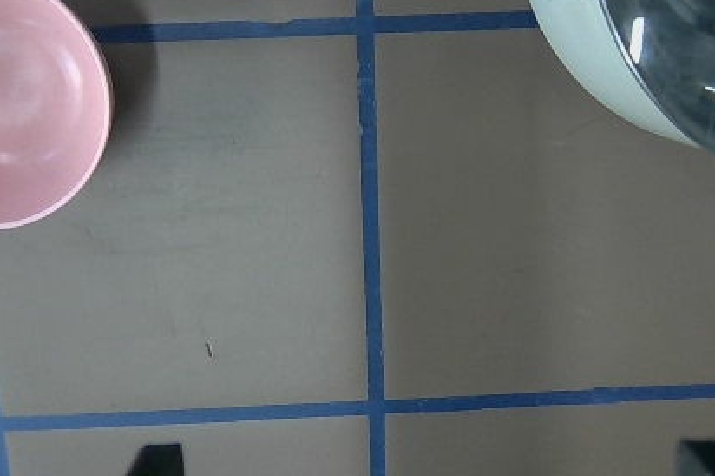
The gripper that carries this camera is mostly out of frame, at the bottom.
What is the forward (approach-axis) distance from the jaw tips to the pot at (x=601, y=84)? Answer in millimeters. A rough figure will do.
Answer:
approx. 234 mm
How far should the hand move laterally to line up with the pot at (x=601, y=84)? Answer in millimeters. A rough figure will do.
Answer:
102 mm right
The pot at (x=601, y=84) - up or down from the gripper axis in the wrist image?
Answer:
up
